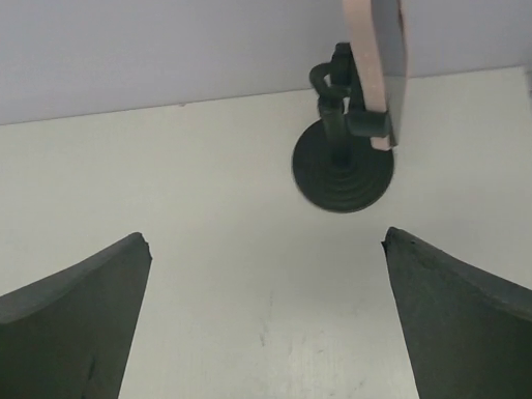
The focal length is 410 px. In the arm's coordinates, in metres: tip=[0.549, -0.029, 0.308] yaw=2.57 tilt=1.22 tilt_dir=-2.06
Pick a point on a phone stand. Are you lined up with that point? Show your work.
Phone stand: at (343, 168)
Spot straight below the gripper: (334, 297)
Offset right in the picture: about 0.018 m
Offset up in the picture: about 0.135 m
Picture right, in the arm's axes = (cos(yaw), sin(yaw)) = (cos(2.57), sin(2.57)) = (-0.841, 0.541)
Picture up, in the arm's axes = (-sin(yaw), cos(yaw)) = (-0.541, -0.841)
Move = offset right * picture right + offset up * picture up = 0.018 * (-0.841, 0.541) + 0.135 * (-0.541, -0.841) = (-0.088, -0.104) m
New position = tip + move = (0.549, -0.029) + (-0.088, -0.104) = (0.461, -0.133) m
Length of the move = sqrt((-0.088)^2 + (-0.104)^2) = 0.136 m
Lined up (within 0.02 m)? 0.136 >= 0.02, so no
